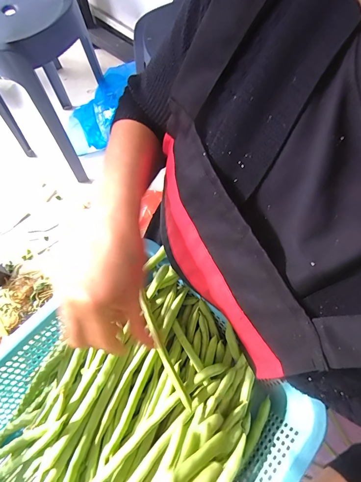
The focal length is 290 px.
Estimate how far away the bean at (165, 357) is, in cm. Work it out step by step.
Opposite edges: (140, 295), (190, 411)
Actual span ~ 13.9 cm
Apparent span = sqrt((190 - 140)**2 + (411 - 295)**2) = 126 px
Distance from the camera = focal length * actual span / apparent span = 290 * 13.9 / 126 = 32.0 cm
